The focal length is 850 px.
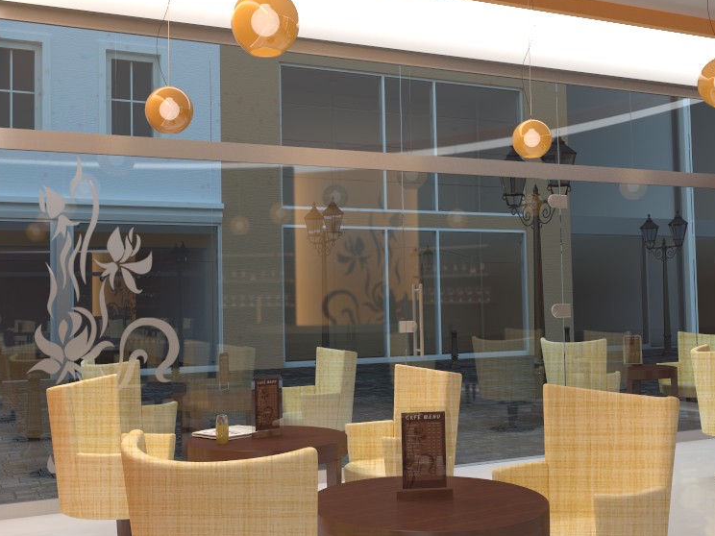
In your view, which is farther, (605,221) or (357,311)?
(605,221)

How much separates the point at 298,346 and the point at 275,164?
143 centimetres

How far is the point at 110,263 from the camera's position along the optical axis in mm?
6053

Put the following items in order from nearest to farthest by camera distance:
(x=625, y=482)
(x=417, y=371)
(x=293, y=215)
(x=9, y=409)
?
(x=625, y=482), (x=417, y=371), (x=9, y=409), (x=293, y=215)

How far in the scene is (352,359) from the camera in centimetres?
684

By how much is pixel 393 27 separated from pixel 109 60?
2343 mm

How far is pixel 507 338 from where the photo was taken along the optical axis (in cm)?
751

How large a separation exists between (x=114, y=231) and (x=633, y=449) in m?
3.93

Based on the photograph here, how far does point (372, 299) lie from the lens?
6.95 m

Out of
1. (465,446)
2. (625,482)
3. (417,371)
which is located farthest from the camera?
(465,446)

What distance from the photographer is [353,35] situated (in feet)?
22.6

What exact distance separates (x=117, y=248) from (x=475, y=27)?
3.61 meters

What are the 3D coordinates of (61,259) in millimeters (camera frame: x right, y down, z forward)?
(-2061, -57, 5913)

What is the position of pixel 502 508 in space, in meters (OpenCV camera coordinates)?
(0.50, 0.83, 2.97)

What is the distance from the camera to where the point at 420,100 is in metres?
7.23

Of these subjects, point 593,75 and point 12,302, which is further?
point 593,75

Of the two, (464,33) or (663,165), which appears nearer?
(464,33)

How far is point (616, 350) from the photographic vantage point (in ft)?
26.4

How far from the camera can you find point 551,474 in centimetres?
381

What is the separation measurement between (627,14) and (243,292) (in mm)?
4216

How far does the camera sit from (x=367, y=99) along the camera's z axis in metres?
7.01

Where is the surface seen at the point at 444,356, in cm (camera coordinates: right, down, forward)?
(73, 75, 722)

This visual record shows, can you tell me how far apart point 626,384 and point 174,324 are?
4.34 m
